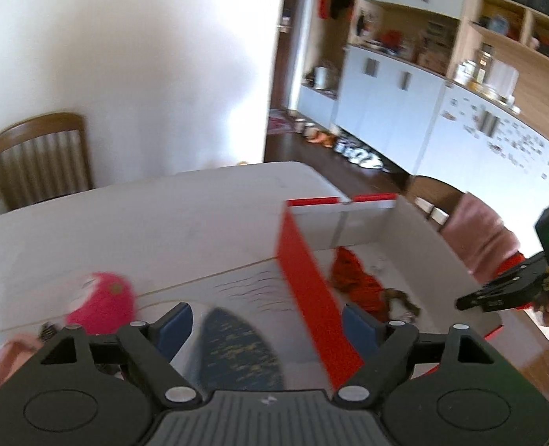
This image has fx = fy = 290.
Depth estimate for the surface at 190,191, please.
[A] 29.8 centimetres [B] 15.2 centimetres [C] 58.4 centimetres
[C]

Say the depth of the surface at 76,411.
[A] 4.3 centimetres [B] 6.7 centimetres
[A]

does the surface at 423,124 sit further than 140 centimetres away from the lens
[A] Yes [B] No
[A]

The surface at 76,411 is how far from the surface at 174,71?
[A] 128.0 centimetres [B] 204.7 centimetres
[A]

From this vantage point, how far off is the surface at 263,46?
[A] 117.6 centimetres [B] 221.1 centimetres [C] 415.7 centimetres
[A]

